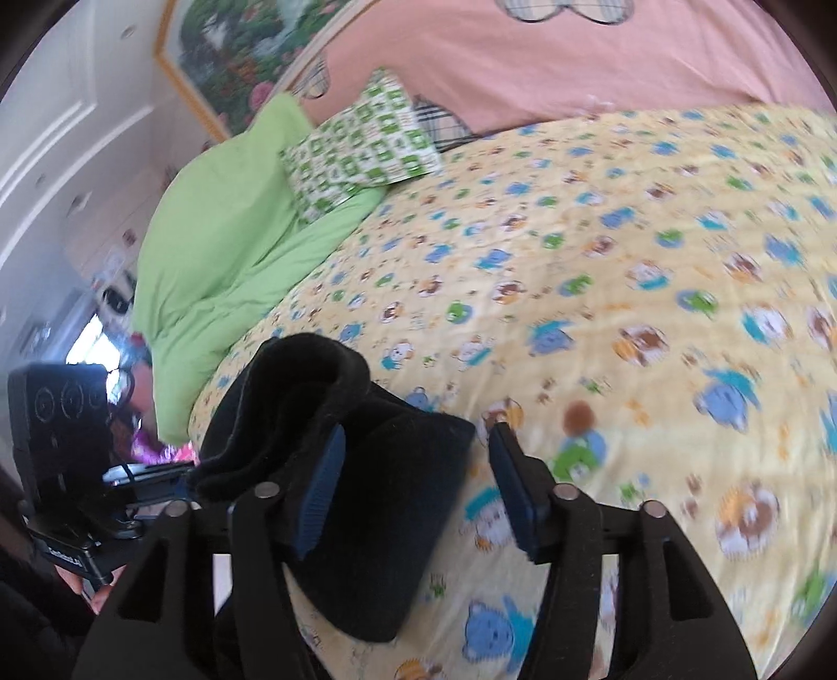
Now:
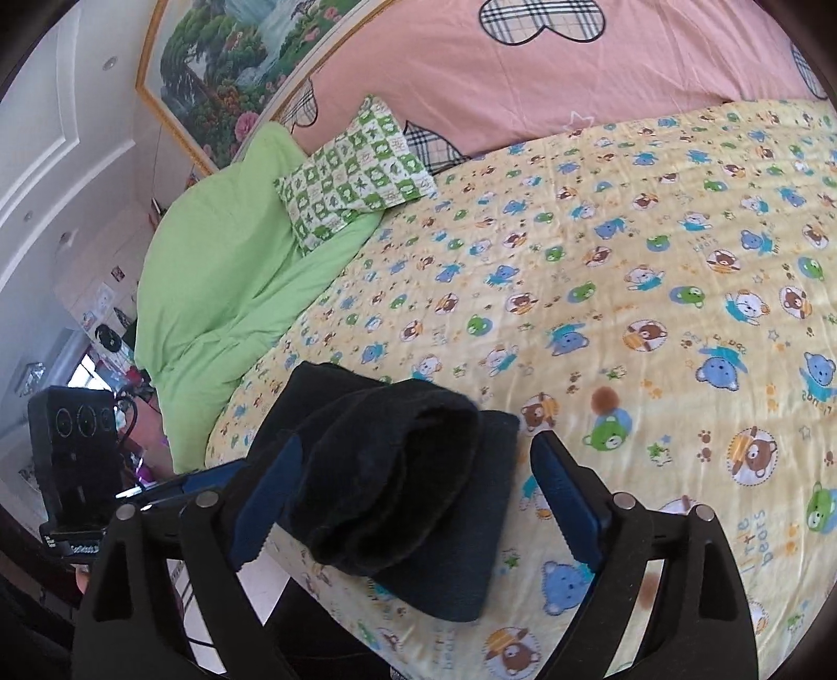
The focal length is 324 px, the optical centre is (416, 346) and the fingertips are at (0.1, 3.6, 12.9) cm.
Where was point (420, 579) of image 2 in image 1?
[335, 589]
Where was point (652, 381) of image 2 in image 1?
[639, 402]
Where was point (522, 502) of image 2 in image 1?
[462, 524]
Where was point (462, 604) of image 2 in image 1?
[378, 621]
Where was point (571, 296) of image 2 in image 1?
[563, 289]
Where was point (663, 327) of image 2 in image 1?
[663, 336]
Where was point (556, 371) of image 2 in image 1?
[530, 373]
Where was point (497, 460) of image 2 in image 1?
[441, 470]
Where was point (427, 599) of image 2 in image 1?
[339, 612]
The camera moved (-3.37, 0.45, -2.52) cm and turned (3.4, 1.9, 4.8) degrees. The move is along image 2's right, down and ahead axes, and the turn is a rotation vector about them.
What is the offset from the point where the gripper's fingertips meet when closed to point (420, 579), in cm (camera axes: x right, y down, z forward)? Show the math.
In image 1: (335, 589)
Lens distortion: too large to triangulate
Depth: about 13.7 cm
Right of the camera: about 0.2 cm
Down from the camera: about 12.3 cm
From the fingertips = (right, down, depth) - fingertips = (0.2, 12.3, 13.7) - (0.1, 3.6, 12.9) = (0.1, 8.7, 0.8) cm
If I closed now, would that point be between the fingertips? no
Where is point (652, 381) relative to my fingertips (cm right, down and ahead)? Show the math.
In image 1: (639, 402)
Lens distortion: too large to triangulate
Depth: about 14.7 cm
Right of the camera: about 13.4 cm
Down from the camera: about 2.0 cm
From the fingertips = (right, down, depth) - fingertips = (13.4, 2.0, 14.7) - (0.1, 3.6, 12.9) = (13.3, -1.6, 1.8) cm
If I closed now, would that point be between the fingertips? no
